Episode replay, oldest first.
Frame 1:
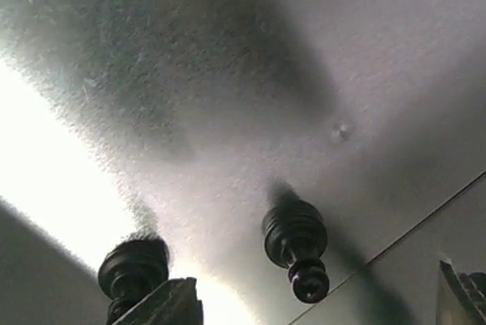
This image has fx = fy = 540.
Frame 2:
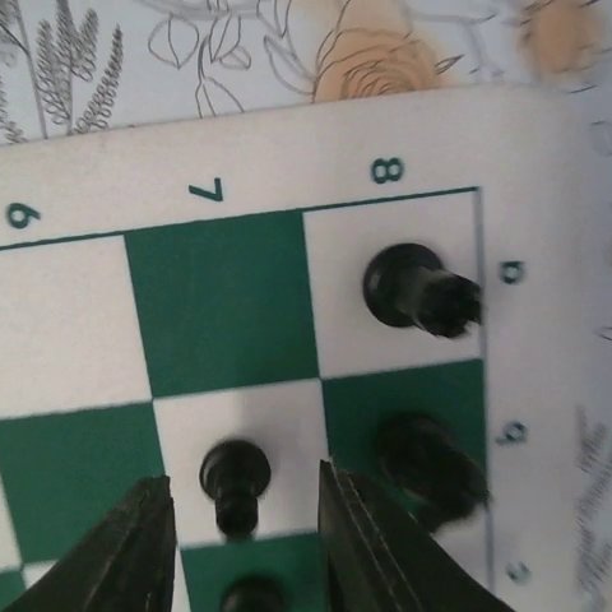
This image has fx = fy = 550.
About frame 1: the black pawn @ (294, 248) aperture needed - 0.016 m
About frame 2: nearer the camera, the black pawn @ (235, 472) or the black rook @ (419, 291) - the black rook
